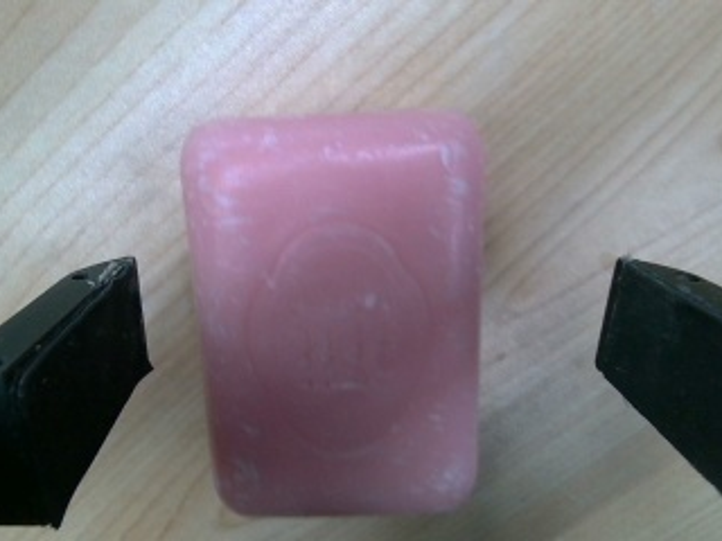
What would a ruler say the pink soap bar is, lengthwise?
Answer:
The actual length of the pink soap bar is close to 2.9 inches.
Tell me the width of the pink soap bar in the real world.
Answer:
For the pink soap bar, the width is 1.9 inches.
